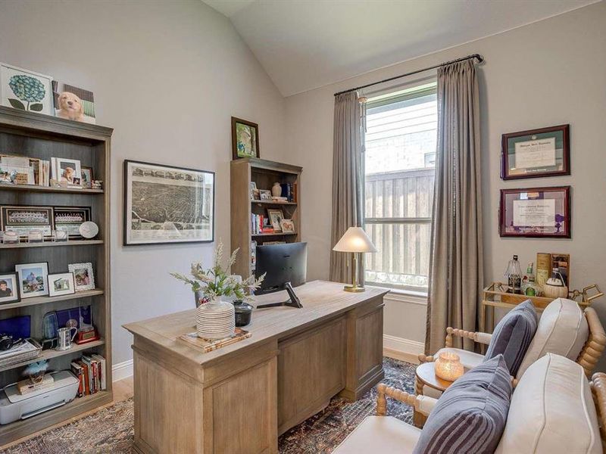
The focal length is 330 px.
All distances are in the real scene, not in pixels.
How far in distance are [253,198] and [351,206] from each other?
1.16 meters

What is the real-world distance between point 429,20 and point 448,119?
3.09 feet

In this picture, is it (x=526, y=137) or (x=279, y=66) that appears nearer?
(x=526, y=137)

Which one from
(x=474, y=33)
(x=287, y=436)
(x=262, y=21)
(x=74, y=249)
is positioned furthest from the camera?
(x=262, y=21)

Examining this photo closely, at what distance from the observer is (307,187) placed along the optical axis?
429 centimetres

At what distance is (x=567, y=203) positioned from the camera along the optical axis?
8.70ft

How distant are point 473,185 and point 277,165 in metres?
2.14

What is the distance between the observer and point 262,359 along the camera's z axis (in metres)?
1.73

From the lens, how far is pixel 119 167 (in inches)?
112

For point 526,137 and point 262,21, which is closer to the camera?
point 526,137

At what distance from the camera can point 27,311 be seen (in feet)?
7.70

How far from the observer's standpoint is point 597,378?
102 centimetres

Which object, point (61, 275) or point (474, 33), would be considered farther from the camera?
point (474, 33)

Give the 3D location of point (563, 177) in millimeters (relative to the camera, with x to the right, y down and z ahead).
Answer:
(2128, -406, 2691)

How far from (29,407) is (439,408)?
8.53 ft

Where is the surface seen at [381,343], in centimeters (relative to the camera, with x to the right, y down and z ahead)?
(67, 101, 282)

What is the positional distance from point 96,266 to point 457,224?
314 cm

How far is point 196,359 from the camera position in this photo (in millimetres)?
1427

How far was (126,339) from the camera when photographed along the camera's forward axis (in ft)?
9.61

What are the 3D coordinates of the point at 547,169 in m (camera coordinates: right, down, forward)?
(2.03, -0.48, 2.74)

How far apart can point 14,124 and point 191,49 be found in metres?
1.93

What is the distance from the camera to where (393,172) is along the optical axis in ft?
12.0

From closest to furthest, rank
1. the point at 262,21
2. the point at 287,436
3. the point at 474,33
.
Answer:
the point at 287,436
the point at 474,33
the point at 262,21
